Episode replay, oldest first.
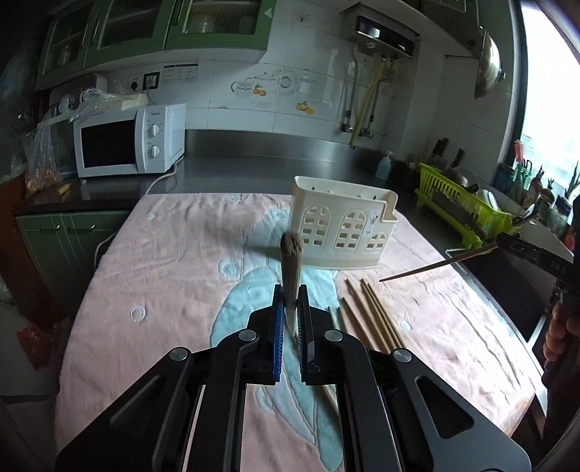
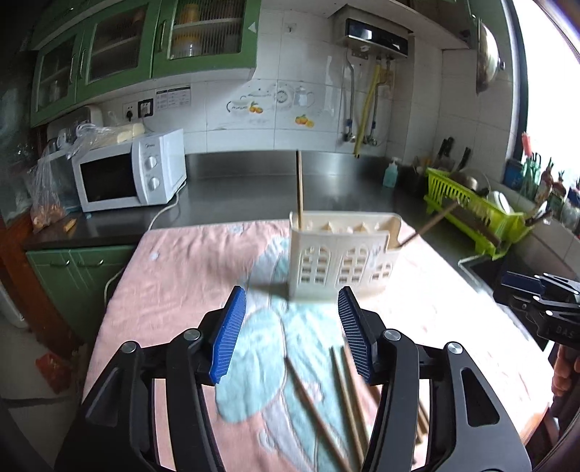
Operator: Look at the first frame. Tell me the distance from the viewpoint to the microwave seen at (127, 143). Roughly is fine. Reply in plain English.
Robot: Along the camera's viewing axis, the microwave seen at (127, 143) is 578 millimeters out.
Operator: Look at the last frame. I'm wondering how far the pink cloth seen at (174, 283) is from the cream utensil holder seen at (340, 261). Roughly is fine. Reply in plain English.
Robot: Going straight from the cream utensil holder seen at (340, 261) to the pink cloth seen at (174, 283) covers 312 millimeters.
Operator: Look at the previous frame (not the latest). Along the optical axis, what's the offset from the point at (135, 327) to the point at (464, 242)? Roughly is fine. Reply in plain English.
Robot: The distance from the camera to the point at (464, 242) exceeds that to the point at (135, 327) by 419 millimeters.
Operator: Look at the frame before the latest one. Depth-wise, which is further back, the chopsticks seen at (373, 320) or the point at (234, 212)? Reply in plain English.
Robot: Of the chopsticks seen at (373, 320) and the point at (234, 212), the camera is farther from the point at (234, 212).
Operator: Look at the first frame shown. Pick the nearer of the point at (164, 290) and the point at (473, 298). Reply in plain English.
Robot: Out of the point at (164, 290) and the point at (473, 298), closest to the camera is the point at (164, 290).
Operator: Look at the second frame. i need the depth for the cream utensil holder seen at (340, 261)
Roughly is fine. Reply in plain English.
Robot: The distance from the camera to the cream utensil holder seen at (340, 261) comes out to 334 millimeters.
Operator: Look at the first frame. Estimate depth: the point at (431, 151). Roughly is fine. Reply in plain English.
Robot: Measured from the camera, the point at (431, 151) is 1063 millimeters away.
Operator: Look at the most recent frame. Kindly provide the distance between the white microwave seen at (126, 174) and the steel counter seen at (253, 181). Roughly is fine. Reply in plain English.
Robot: Measured in 3D, the distance from the white microwave seen at (126, 174) to the steel counter seen at (253, 181) is 550 millimeters.
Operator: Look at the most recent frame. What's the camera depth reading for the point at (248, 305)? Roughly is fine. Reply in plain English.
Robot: Seen from the camera, the point at (248, 305) lies at a depth of 365 millimeters.
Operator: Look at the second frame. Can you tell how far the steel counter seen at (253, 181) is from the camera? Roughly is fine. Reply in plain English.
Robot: The camera sees the steel counter seen at (253, 181) at a depth of 975 millimeters.
